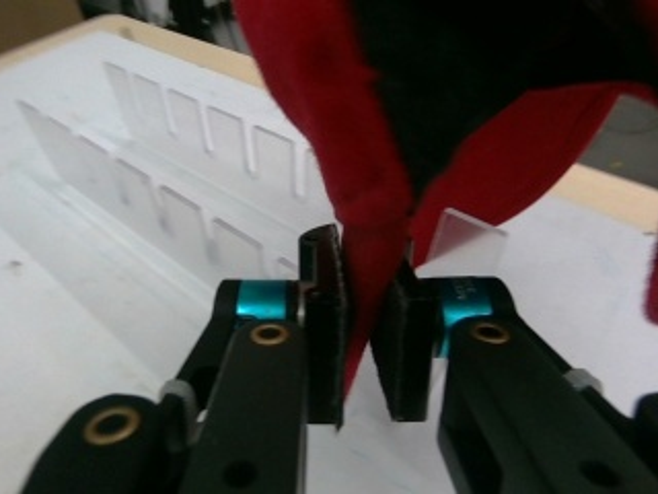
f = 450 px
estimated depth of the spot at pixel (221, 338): 0.079 m
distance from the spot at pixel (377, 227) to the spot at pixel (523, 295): 0.186 m
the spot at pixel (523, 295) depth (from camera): 0.243 m
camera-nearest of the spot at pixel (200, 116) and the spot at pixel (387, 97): The spot at pixel (387, 97)
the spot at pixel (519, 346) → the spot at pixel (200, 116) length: 0.247 m
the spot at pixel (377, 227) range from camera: 0.085 m
